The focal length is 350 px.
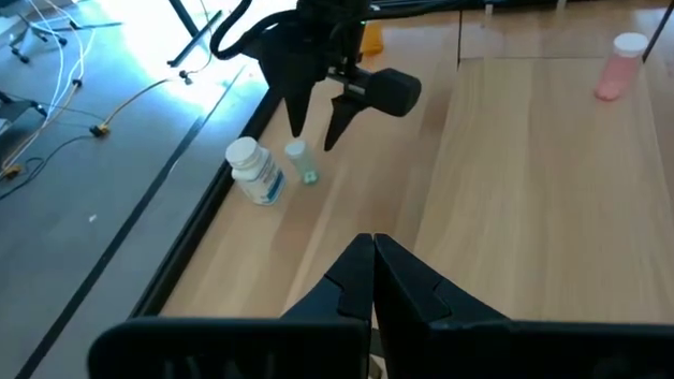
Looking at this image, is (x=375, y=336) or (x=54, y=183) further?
(x=54, y=183)

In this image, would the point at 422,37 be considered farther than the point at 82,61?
No

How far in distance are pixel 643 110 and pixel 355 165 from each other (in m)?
0.31

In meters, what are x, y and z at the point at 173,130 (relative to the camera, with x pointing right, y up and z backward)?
(-1.006, 0.363, -2.140)

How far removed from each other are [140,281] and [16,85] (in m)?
2.91

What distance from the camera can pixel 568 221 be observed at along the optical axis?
11.70 inches

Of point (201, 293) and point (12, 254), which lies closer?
point (201, 293)

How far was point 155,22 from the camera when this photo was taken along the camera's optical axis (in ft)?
10.67

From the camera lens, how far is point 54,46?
138.36 inches

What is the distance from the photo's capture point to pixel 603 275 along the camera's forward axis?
0.869 feet

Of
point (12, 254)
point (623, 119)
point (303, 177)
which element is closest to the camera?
point (623, 119)

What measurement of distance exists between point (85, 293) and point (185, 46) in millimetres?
2021

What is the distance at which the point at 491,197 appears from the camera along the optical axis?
0.33 metres

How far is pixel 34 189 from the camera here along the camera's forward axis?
2.13 m

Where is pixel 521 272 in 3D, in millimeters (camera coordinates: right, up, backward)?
(152, -68, -282)

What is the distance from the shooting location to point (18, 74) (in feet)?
10.78

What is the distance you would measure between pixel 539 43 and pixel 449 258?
0.40 meters

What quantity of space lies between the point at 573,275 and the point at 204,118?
2180mm

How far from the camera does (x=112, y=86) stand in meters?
2.69

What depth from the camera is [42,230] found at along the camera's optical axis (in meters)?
1.89

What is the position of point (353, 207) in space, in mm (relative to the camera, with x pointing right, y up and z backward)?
(20, -22, -419)

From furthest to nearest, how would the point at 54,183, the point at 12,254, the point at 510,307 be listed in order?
the point at 54,183 > the point at 12,254 > the point at 510,307

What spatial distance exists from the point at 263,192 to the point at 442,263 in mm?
233
